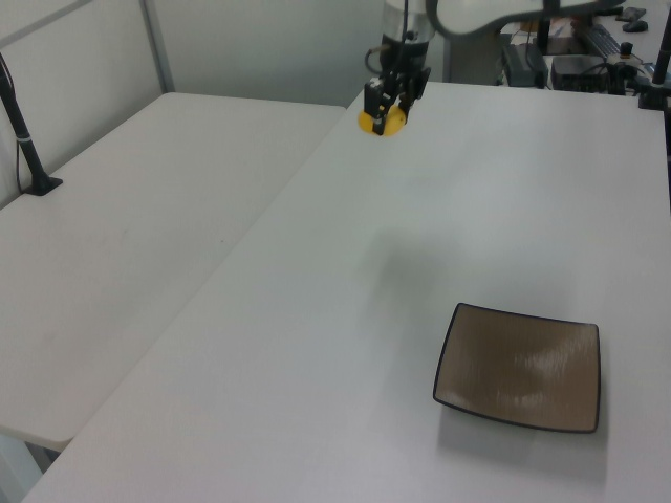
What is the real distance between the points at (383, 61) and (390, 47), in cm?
2.7
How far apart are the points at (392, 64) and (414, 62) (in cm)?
3.5
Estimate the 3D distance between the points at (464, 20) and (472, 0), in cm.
2.6
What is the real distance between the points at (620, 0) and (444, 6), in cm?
21.9
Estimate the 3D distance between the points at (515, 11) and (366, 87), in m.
0.28
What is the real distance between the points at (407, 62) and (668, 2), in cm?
36.9
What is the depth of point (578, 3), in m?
0.81
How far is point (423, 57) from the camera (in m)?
1.02
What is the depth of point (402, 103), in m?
1.14
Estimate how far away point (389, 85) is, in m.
1.05
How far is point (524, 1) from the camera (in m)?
0.82
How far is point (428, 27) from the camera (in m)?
0.98
